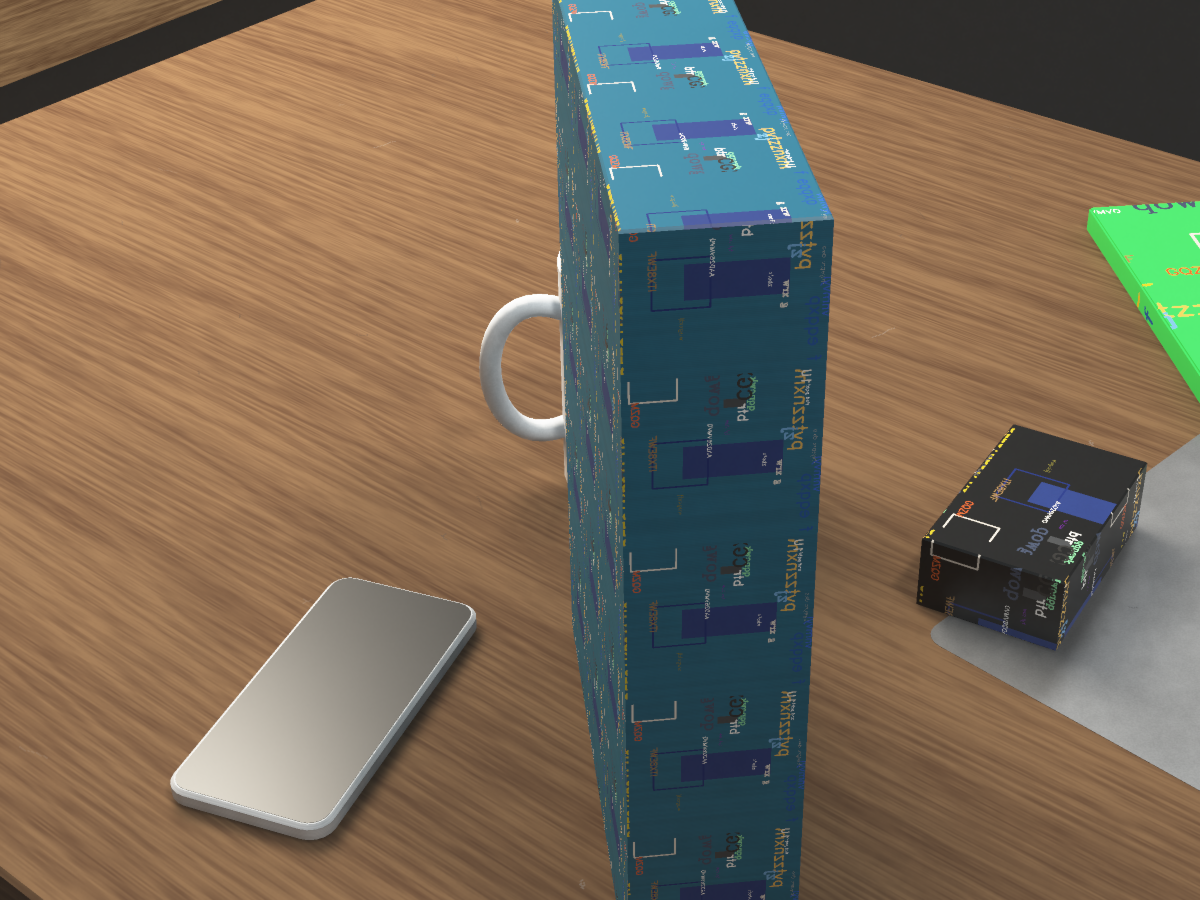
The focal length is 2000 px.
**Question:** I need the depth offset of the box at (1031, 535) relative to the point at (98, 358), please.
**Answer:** -202 millimetres

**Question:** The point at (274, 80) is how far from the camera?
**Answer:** 1320 millimetres

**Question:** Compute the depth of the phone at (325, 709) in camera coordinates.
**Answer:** 783 millimetres

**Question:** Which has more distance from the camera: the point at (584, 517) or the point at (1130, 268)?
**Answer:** the point at (1130, 268)

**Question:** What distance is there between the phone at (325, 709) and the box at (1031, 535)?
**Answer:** 296 millimetres

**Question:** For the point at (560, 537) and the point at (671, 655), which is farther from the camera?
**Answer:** the point at (560, 537)

